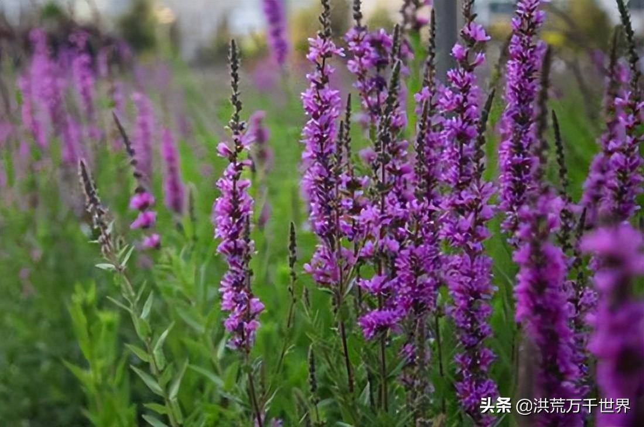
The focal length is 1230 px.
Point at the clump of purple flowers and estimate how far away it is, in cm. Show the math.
Position in the image: (236, 226)
Edge pixels: (233, 40), (240, 349)
Apparent span = sqrt((240 - 233)^2 + (349 - 40)^2) = 309 px
Physical span ≈ 24.6 cm
Distance = focal length * physical span / apparent span = 1230 * 24.6 / 309 = 97.9 cm
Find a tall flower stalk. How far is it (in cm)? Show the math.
Position in the image: (422, 237)
Edge pixels: (415, 423), (431, 14)
Apparent span = sqrt((431 - 415)^2 + (423 - 14)^2) = 409 px
Physical span ≈ 32.2 cm
Distance = focal length * physical span / apparent span = 1230 * 32.2 / 409 = 96.8 cm
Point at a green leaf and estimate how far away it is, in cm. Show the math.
Position in the image: (160, 348)
Edge pixels: (159, 368), (172, 322)
Apparent span = sqrt((172 - 159)^2 + (368 - 322)^2) = 48 px
Physical span ≈ 4.2 cm
Distance = focal length * physical span / apparent span = 1230 * 4.2 / 48 = 107.6 cm
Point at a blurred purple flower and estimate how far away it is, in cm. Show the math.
Position in the image: (143, 134)
Edge pixels: (141, 92), (146, 181)
Apparent span = sqrt((146 - 141)^2 + (181 - 92)^2) = 89 px
Physical span ≈ 13.8 cm
Distance = focal length * physical span / apparent span = 1230 * 13.8 / 89 = 190.7 cm
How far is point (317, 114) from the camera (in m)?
0.955
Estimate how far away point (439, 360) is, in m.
1.025
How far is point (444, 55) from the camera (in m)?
1.151
